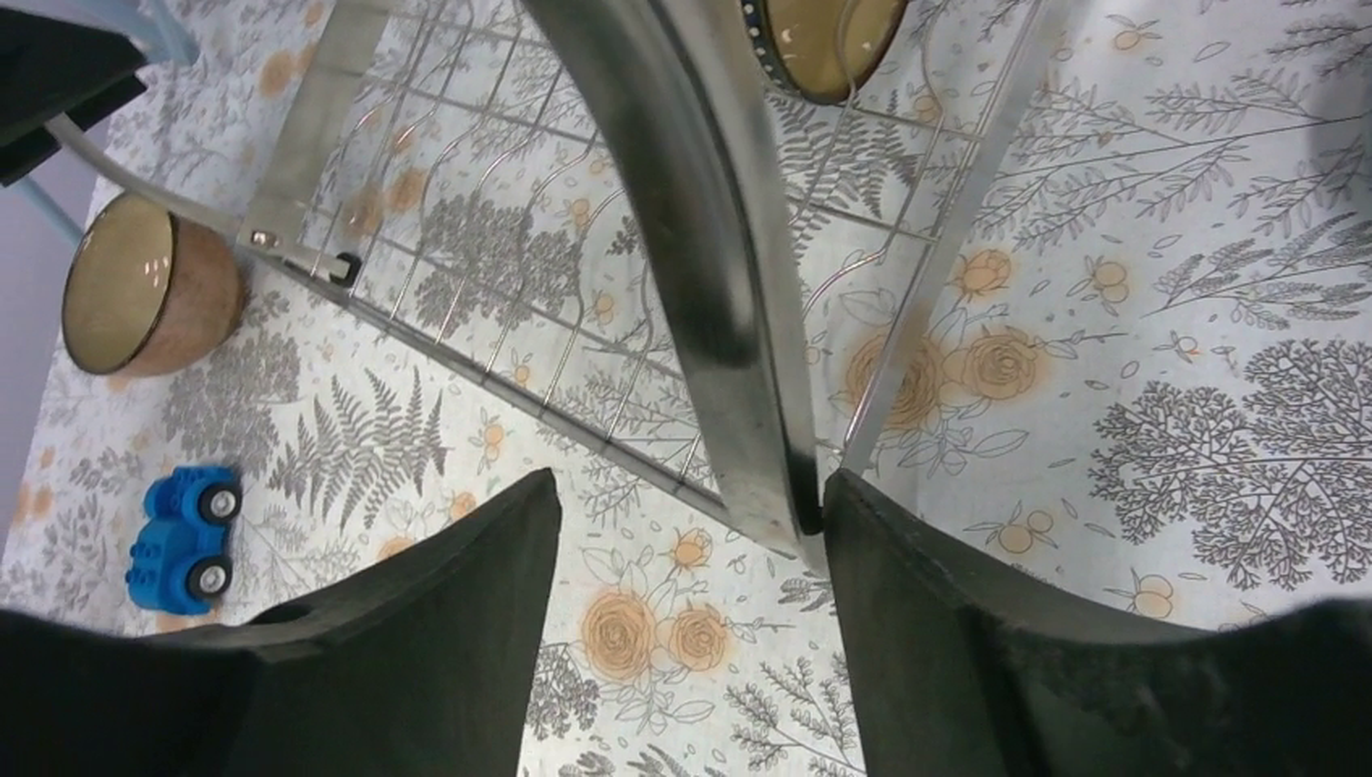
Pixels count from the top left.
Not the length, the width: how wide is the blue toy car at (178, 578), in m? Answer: It's about 0.053 m across.
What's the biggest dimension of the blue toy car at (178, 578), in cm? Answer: 9.2 cm or so.
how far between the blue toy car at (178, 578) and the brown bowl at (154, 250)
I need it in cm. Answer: 23.2 cm or so.
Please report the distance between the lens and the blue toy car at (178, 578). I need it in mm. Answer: It's about 430 mm away.
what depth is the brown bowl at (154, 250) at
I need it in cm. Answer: 48.8 cm, roughly.
